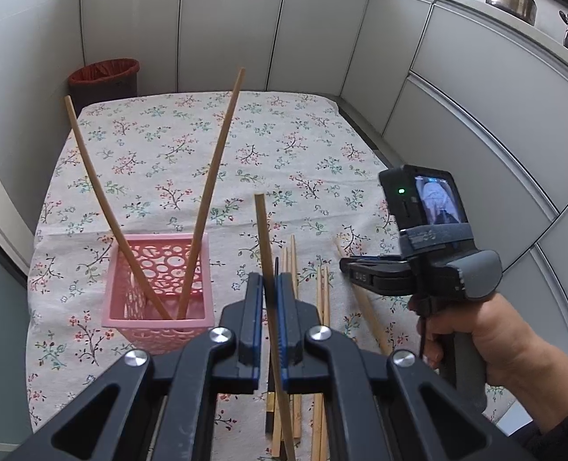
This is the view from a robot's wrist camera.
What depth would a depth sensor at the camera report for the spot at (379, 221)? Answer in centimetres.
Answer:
Around 39.5 centimeters
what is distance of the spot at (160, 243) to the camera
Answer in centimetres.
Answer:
Around 19.6 centimeters
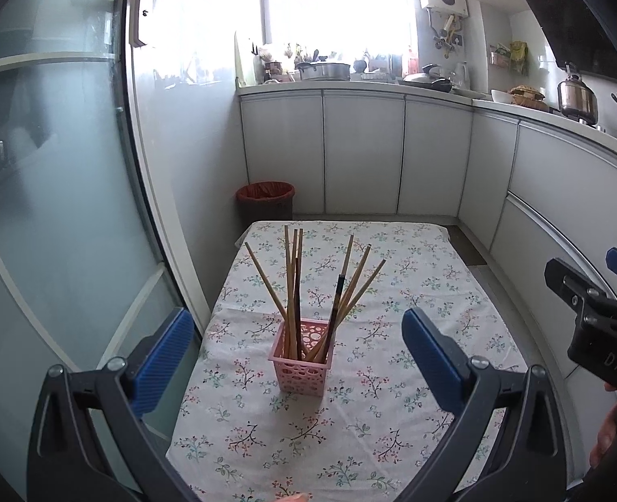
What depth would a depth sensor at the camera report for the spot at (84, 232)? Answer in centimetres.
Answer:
Around 21.2 centimeters
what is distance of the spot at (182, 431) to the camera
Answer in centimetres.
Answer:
Around 25.7 centimeters
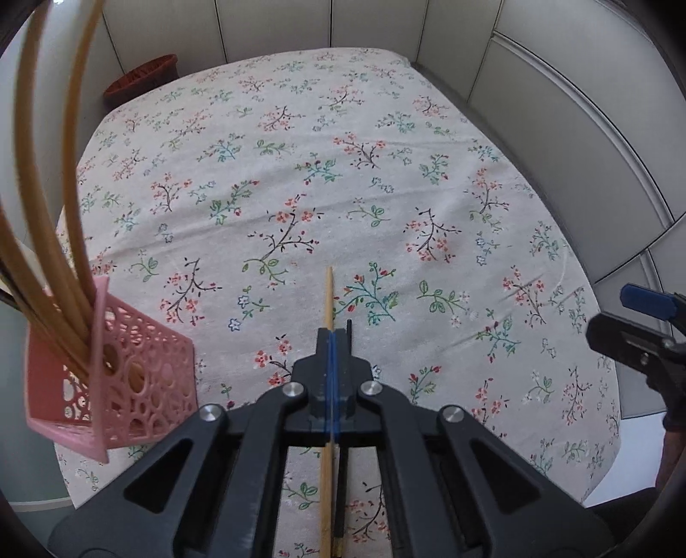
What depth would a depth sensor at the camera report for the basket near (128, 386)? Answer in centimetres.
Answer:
Around 8.3 centimeters
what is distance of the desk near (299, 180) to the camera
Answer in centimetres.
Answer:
Around 22.7 centimeters
